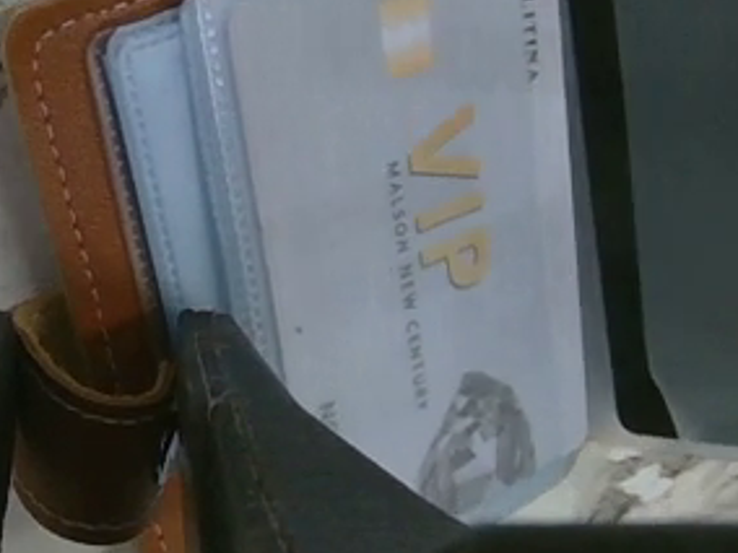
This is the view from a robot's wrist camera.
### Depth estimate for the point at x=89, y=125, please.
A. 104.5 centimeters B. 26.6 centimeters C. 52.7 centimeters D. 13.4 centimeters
D

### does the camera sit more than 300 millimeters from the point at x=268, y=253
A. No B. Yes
A

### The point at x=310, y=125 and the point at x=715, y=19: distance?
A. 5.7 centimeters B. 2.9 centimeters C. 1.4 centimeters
A

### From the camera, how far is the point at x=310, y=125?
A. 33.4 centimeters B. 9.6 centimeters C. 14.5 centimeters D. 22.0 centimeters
C

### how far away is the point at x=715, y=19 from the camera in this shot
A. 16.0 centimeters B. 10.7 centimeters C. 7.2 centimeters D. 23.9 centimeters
A

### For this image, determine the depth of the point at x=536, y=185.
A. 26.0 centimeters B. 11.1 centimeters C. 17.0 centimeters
C

